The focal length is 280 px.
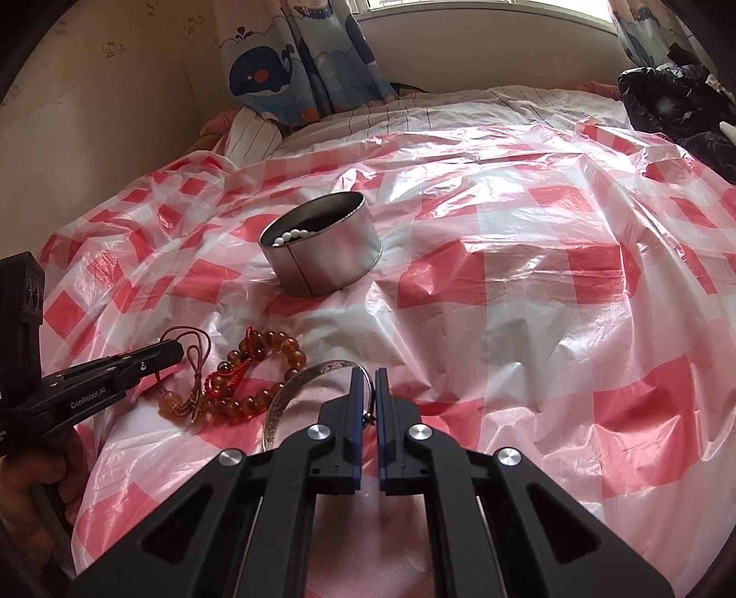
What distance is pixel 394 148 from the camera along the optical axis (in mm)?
444

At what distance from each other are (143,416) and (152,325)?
108mm

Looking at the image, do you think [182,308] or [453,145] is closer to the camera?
[182,308]

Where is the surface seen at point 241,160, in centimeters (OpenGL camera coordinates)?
(-33.9, 39.6, -62.6)

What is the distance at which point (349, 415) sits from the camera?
3.51 inches

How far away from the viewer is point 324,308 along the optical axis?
0.616 ft

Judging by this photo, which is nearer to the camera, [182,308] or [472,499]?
[472,499]

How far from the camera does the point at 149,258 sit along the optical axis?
38.8 centimetres

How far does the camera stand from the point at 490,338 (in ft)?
0.448

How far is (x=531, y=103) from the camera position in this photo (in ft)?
1.623

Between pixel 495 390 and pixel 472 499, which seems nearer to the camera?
pixel 472 499

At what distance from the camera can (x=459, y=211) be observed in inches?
8.95

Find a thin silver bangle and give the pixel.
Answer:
(294, 383)

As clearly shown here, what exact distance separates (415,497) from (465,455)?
40 millimetres

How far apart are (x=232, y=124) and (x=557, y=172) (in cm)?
79.5

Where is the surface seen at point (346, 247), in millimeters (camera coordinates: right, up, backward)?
(-17, 45, -206)

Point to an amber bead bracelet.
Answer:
(276, 343)

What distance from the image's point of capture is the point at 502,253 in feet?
0.523

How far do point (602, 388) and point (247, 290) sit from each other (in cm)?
25.3

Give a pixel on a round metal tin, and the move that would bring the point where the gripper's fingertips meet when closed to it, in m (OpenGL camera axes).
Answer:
[322, 266], offset (-0.035, 0.068, -0.076)
